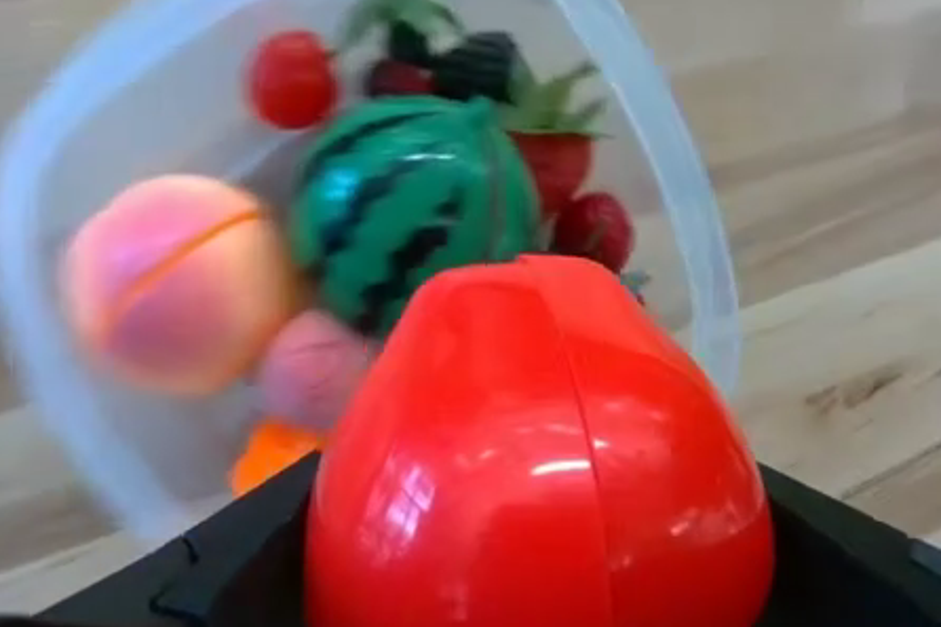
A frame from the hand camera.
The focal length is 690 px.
For the round red fruit at (292, 79) and the glossy red toy fruit at (541, 552) to be equally far from the camera by moving only the glossy red toy fruit at (541, 552), should the glossy red toy fruit at (541, 552) go toward the camera or away from the camera?
away from the camera
In image pixels, stepping by dx = x of the green striped melon minus x of the strawberry at (591, 226) moves you which way, right or left?
left
If the strawberry at (591, 226) tows the green striped melon behind it, which way is the pair heading in the image, left or right?
right
Using column numbers that increase to the right, is the column of the glossy red toy fruit at (541, 552) the smaller number compared with the round red fruit at (292, 79)?
no
If the gripper traveled in a straight line from the camera to each object, which trip would be longer, the green striped melon or the glossy red toy fruit at (541, 552)?
the green striped melon
Does the round red fruit at (292, 79) fall inside the left half of the frame?
yes
